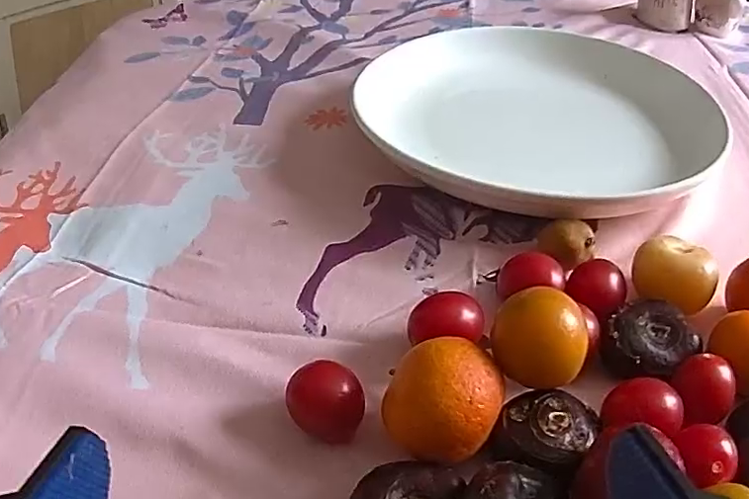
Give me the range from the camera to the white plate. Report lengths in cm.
The white plate sits about 41 cm away.
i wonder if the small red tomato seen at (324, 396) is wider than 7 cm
no
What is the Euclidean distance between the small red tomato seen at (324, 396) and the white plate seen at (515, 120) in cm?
They're about 27 cm apart.
